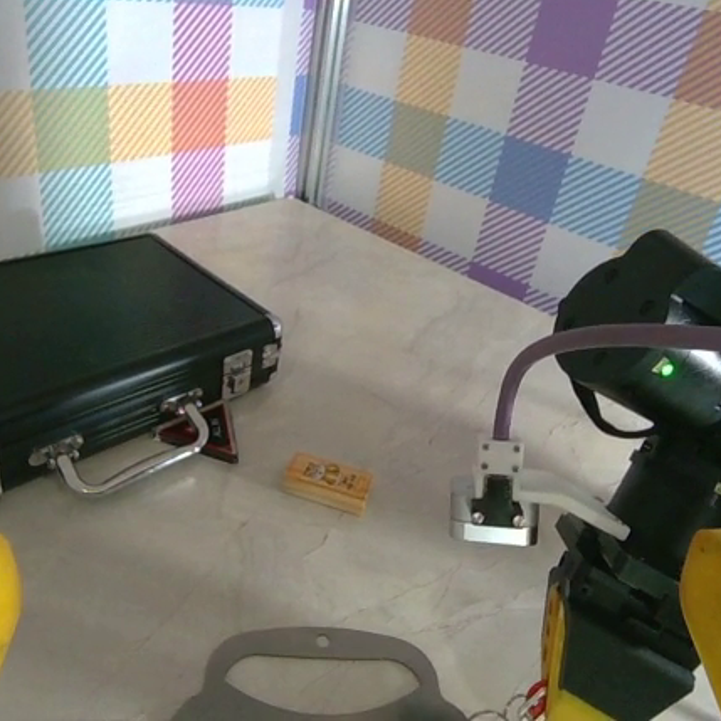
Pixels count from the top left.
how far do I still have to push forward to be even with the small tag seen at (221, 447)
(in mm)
~324 millimeters
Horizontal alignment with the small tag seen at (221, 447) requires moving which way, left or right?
left
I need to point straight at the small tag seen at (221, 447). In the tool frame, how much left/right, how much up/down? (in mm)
left: 89 millimeters, then down: 223 millimeters
